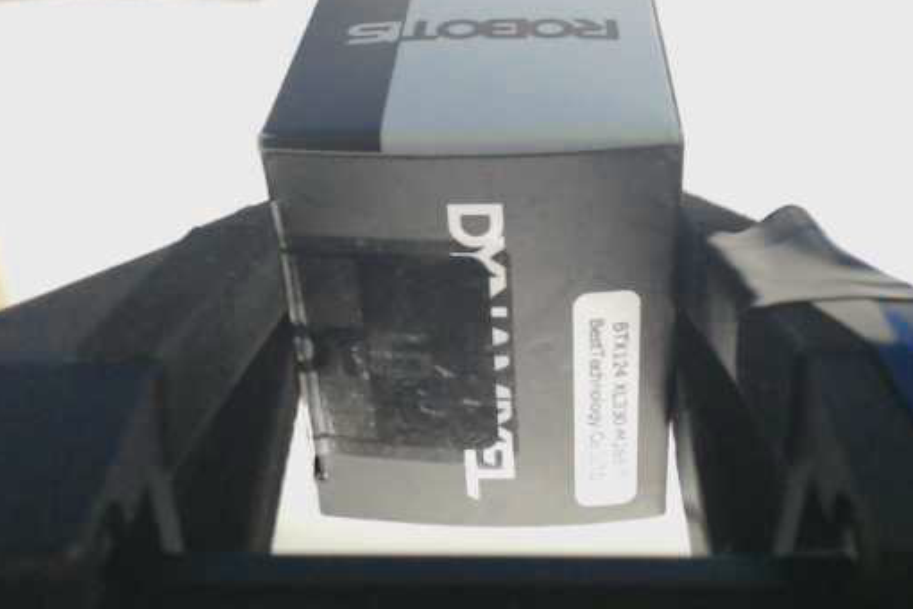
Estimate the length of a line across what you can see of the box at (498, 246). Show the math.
Real size ~ 4.3 cm
Endpoints: (283, 253), (671, 241)
Apparent size = sqrt((671 - 283)**2 + (253 - 241)**2) = 388 px
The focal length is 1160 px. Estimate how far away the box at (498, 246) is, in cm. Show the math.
Distance = focal length * real size / apparent size = 1160 * 4.3 / 388 = 12.9 cm
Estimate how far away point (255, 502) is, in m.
0.124
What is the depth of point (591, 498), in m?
0.144
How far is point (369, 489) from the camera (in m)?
0.149
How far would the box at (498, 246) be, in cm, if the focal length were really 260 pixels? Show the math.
Distance = focal length * real size / apparent size = 260 * 4.3 / 388 = 2.9 cm
